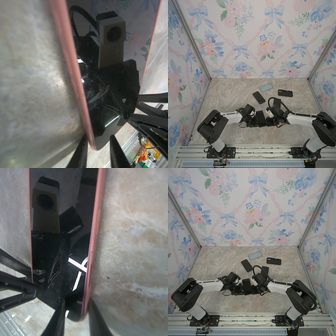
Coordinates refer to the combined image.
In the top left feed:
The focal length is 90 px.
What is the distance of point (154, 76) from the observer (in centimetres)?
15.6

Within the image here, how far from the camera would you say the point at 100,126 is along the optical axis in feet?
0.269

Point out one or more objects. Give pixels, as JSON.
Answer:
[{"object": "glossy black screen", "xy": [111, 90]}]

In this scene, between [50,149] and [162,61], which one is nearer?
[50,149]

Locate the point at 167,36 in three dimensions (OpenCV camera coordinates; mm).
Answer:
(121, -64, 120)

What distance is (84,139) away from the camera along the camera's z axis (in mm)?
84

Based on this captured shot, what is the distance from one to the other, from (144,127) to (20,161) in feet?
0.384

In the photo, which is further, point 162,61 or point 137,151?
point 137,151

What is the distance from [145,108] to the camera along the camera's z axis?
123 mm

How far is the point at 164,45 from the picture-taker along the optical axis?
12.7cm

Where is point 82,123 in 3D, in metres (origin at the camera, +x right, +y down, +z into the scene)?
(-0.001, 0.033, 0.084)

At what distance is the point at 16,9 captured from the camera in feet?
0.118

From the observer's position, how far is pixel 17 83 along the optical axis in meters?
0.045

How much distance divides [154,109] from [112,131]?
0.249ft

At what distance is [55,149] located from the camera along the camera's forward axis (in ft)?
0.251

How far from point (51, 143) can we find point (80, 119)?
0.025 metres

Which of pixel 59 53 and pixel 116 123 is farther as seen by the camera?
pixel 116 123

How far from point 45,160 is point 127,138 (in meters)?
0.213
